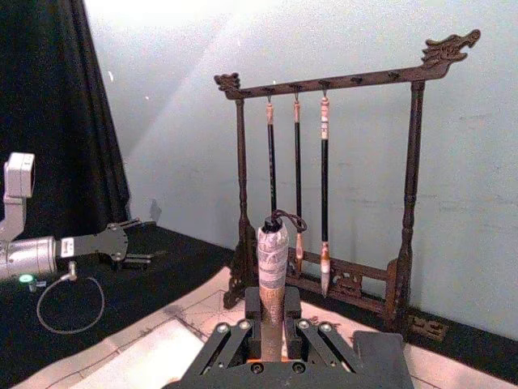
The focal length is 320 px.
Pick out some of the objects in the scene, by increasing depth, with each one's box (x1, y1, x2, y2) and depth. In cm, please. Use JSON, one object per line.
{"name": "white paper sheet", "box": [72, 320, 203, 389], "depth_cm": 41.3}
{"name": "dark wooden brush rack", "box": [214, 30, 481, 335], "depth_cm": 43.4}
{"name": "black curtain", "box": [0, 0, 129, 237], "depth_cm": 93.7}

